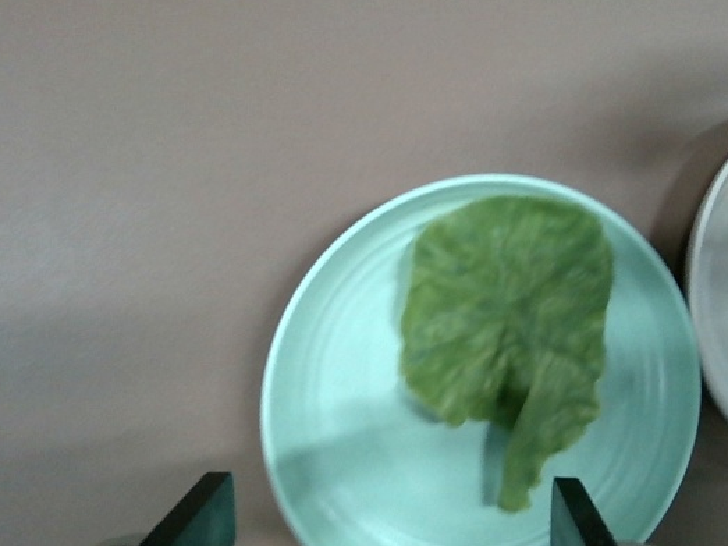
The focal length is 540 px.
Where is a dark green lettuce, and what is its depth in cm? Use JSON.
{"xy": [507, 321], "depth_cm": 25.0}
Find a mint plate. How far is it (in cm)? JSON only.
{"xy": [341, 419], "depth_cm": 23.8}
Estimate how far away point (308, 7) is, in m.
0.24
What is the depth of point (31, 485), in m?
0.22
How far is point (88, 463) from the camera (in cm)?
22.7
